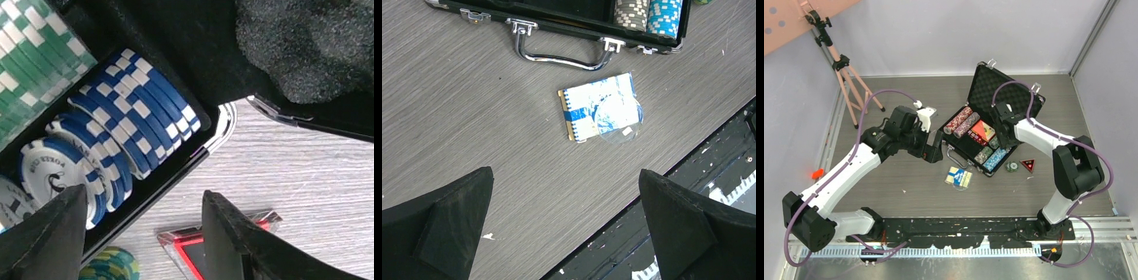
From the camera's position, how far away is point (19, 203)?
154 mm

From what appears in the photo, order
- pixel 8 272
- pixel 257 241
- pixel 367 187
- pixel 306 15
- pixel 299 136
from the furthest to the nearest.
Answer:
pixel 367 187 → pixel 299 136 → pixel 306 15 → pixel 257 241 → pixel 8 272

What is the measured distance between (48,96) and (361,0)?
3.38 inches

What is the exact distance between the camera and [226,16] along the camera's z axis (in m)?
0.13

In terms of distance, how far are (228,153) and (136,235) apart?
6.3cm

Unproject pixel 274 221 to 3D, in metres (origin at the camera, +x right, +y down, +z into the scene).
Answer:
(0.047, 0.045, 0.236)

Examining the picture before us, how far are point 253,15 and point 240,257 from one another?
0.243ft

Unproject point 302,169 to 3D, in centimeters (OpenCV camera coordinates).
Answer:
(6.3, 1.7, 23.8)

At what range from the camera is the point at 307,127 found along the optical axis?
0.14 meters

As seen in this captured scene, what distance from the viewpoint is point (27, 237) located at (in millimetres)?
93

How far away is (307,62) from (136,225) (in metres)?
0.12

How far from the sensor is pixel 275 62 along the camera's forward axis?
0.14 meters

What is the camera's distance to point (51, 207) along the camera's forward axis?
11.8 cm

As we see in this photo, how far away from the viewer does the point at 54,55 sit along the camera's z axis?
0.11 metres

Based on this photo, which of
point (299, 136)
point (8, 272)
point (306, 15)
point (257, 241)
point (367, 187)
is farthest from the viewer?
point (367, 187)

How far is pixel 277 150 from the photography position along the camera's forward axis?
0.23m

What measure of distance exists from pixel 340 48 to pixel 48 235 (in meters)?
0.09

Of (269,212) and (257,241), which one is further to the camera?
(269,212)

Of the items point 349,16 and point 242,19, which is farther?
point 242,19

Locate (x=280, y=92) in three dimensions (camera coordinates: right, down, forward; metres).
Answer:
(0.032, -0.016, 0.150)

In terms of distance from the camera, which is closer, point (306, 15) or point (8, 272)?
point (8, 272)

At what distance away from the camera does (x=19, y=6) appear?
0.11m

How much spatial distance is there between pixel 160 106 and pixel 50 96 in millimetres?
34
